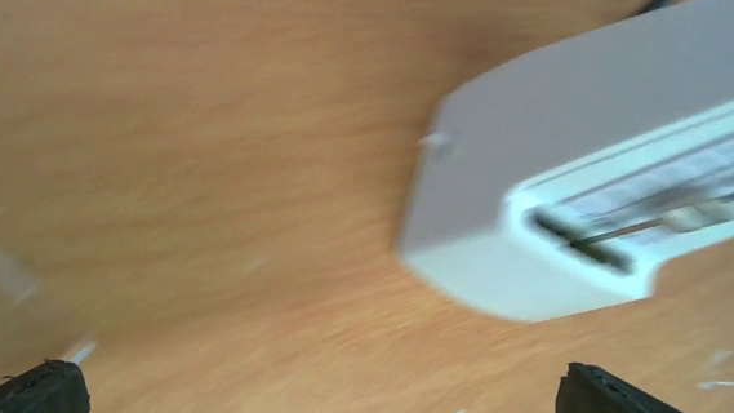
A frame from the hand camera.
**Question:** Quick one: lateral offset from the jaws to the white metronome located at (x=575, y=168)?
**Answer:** 3.4 in right

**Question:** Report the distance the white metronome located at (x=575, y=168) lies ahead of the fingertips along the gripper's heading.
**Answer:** About 3.6 in

